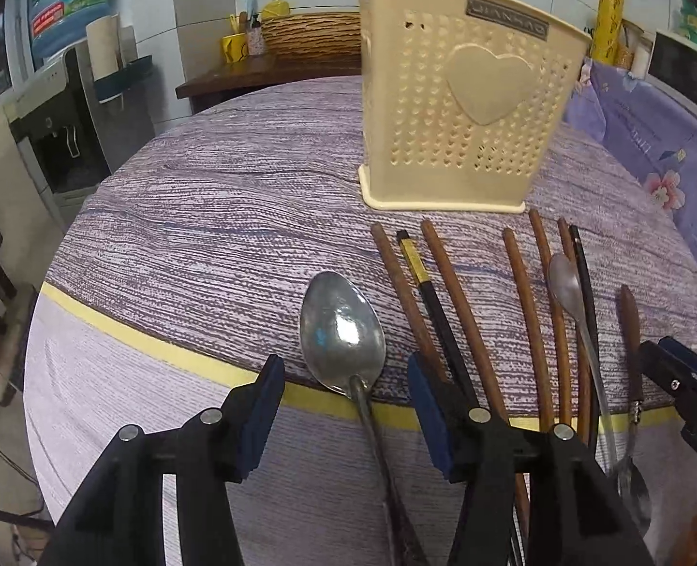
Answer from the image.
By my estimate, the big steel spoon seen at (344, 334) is 123 mm from the camera.
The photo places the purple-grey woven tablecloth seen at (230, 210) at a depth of 195 mm.
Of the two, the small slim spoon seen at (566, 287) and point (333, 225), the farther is point (333, 225).
